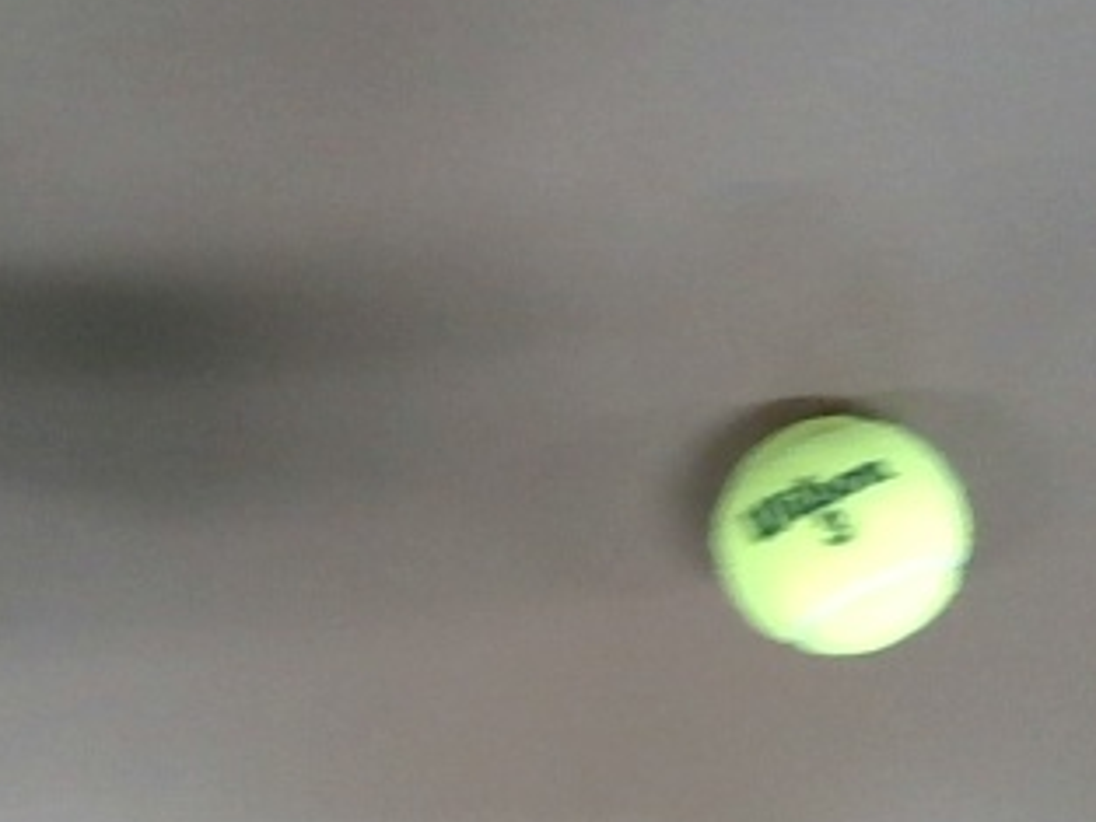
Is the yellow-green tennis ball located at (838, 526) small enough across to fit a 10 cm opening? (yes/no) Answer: yes
